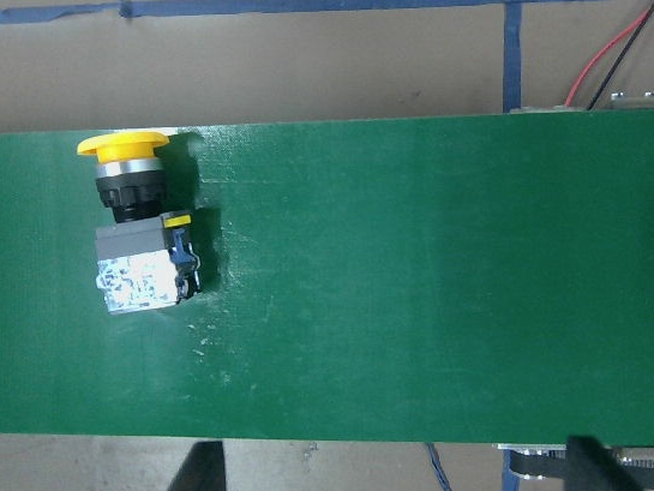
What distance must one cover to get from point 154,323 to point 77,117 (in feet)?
0.530

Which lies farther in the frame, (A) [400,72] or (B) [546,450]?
(A) [400,72]

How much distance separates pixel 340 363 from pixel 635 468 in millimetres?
149

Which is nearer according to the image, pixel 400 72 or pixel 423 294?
pixel 423 294

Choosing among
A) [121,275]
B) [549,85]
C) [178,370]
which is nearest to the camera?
[121,275]

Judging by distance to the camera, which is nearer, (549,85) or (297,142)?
(297,142)

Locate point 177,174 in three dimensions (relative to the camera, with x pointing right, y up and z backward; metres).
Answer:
(-0.073, 0.035, -0.277)

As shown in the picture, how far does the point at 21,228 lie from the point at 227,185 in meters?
0.109

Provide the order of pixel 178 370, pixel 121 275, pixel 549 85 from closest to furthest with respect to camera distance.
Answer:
pixel 121 275
pixel 178 370
pixel 549 85

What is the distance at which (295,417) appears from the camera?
0.872 ft

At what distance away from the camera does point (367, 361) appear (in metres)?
0.263

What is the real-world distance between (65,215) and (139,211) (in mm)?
51

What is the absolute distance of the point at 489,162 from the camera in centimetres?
25.6

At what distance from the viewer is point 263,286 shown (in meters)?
0.271

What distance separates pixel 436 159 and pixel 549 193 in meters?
0.054

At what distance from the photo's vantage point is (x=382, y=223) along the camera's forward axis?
264 millimetres

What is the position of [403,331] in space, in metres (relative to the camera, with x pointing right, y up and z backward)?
(0.036, -0.041, -0.261)

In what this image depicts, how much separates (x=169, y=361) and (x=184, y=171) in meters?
0.094

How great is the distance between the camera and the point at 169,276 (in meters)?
0.252

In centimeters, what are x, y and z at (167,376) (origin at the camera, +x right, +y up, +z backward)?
(-7.8, -6.4, -27.6)

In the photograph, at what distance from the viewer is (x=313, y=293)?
0.879ft

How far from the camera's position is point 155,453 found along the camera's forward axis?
35.0cm

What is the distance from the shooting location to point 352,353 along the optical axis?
0.264 m
